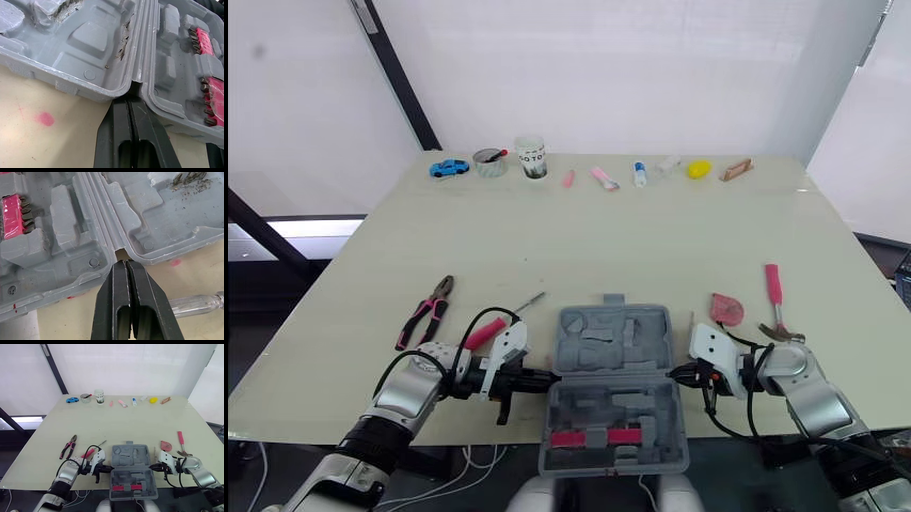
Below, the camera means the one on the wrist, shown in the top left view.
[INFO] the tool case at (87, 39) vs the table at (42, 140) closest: The table.
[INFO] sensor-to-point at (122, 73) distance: 8 centimeters.
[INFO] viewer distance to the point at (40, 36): 10 centimeters.
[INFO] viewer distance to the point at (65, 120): 9 centimeters.
